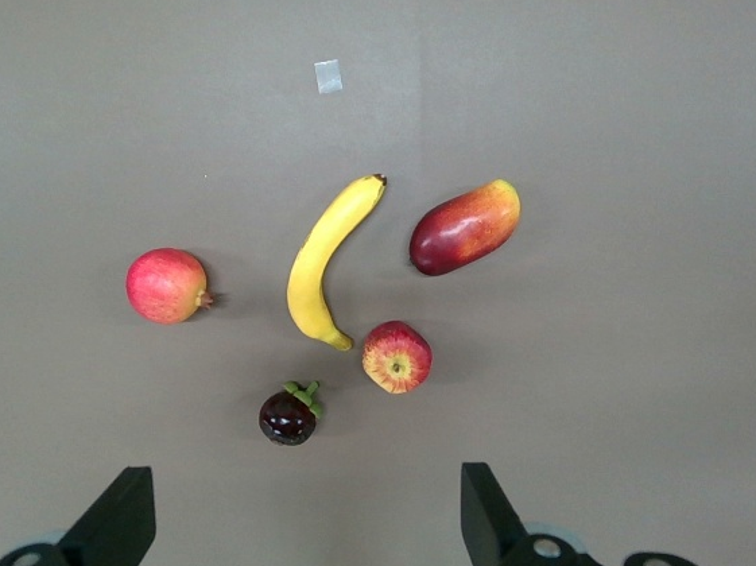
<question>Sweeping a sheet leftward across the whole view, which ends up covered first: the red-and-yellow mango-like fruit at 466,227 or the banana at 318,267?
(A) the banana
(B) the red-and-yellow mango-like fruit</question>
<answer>(B) the red-and-yellow mango-like fruit</answer>
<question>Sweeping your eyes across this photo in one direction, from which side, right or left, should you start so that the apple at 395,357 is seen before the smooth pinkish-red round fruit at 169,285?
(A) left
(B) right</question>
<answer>(B) right</answer>
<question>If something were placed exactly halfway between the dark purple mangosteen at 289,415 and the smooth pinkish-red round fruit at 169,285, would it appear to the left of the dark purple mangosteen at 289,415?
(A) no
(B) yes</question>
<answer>(B) yes</answer>
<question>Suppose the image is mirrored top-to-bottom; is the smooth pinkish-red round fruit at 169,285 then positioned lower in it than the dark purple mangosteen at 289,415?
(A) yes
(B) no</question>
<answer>(A) yes</answer>
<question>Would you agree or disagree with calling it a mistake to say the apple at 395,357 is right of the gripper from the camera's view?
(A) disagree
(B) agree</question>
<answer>(A) disagree</answer>
